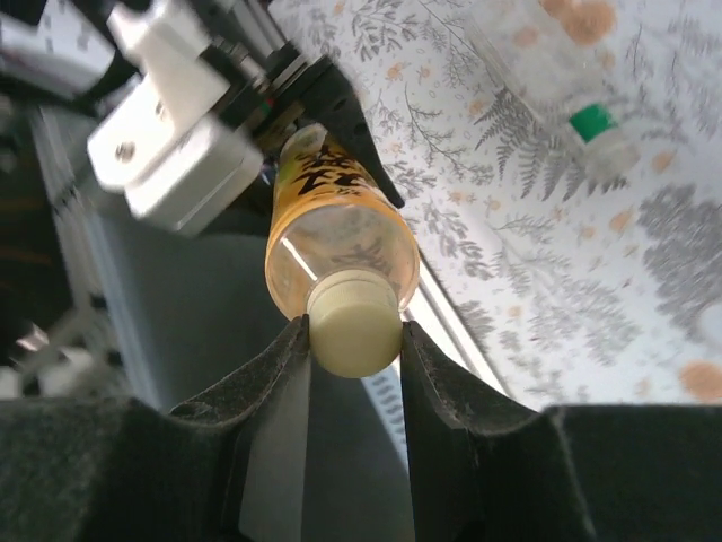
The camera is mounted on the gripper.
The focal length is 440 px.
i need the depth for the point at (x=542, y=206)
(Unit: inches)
16.5
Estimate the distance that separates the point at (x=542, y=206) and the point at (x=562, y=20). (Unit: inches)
7.2
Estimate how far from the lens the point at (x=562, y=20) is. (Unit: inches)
16.8
